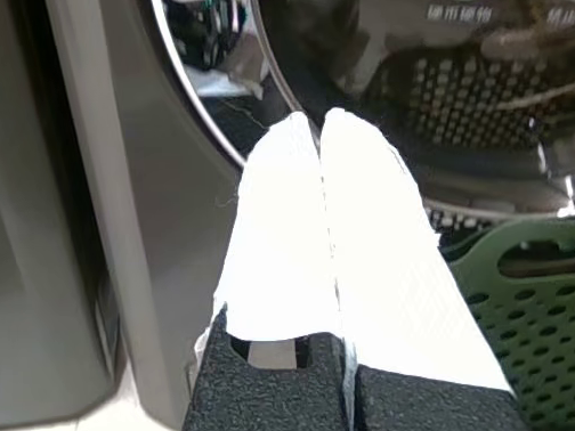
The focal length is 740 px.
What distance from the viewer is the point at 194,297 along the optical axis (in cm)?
63.3

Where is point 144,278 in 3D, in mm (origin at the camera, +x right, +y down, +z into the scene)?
(-122, 53, 624)

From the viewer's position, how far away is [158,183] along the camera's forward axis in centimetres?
53.7

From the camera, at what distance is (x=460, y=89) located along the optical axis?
1.621ft

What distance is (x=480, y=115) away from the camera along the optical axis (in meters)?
0.512

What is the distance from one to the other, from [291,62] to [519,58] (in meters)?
0.150

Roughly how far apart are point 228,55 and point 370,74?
9.4cm

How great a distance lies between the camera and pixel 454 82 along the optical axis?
1.609ft

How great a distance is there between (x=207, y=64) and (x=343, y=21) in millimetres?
89

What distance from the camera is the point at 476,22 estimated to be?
0.458m

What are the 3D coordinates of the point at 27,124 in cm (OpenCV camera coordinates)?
(-19.7, -6.9, 54.6)

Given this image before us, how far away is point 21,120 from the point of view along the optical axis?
540mm

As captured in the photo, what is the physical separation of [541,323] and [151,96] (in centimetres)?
38.4

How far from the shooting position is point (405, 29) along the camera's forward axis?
1.502 ft

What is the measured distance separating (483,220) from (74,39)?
31.6cm

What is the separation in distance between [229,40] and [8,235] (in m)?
0.279

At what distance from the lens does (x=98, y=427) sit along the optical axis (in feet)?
2.680

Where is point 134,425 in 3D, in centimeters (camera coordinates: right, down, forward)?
(-17.0, 23.0, 82.1)
